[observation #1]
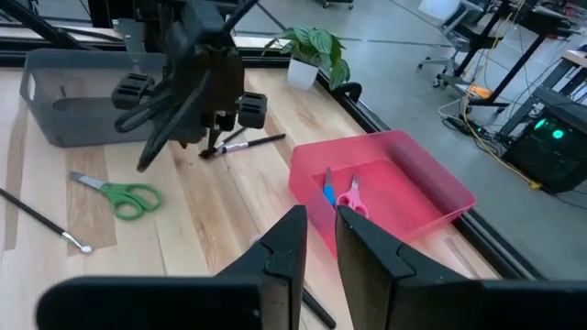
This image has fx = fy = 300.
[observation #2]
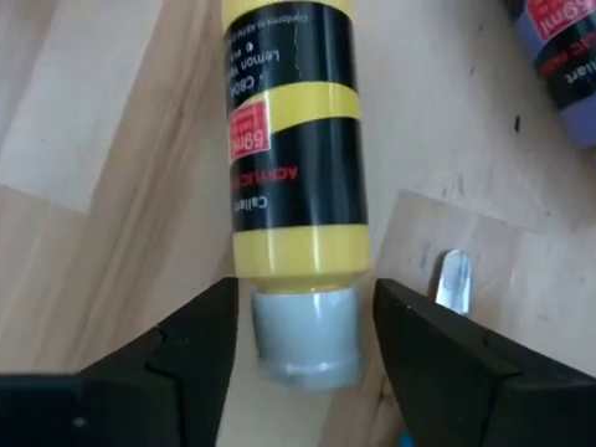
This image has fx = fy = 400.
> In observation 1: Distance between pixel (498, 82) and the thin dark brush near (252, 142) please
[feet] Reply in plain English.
Best guess: 12.1 ft.
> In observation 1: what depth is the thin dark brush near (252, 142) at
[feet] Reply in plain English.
That's 1.7 ft.
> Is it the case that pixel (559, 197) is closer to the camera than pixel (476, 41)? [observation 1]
yep
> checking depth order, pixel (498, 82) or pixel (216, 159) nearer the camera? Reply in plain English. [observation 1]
That would be pixel (216, 159).
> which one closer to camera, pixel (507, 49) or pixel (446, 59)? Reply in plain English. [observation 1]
I'd say pixel (507, 49).
